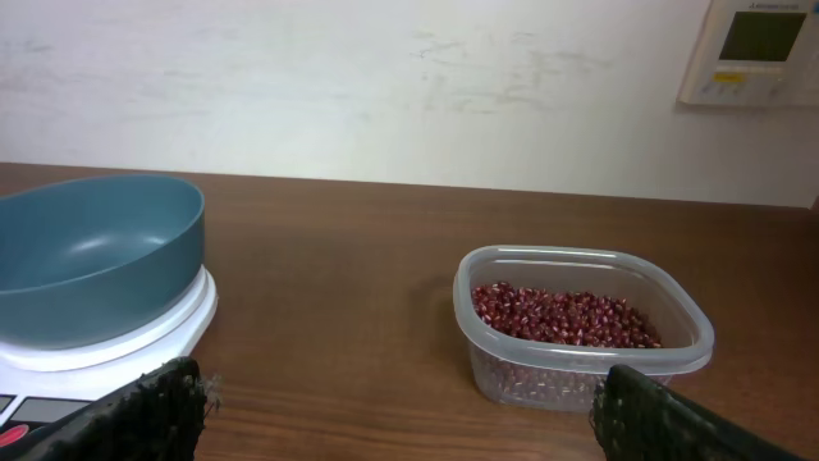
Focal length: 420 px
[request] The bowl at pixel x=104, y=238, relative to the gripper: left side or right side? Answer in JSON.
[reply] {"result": "left"}
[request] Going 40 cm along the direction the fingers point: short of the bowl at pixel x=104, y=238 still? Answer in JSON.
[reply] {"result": false}
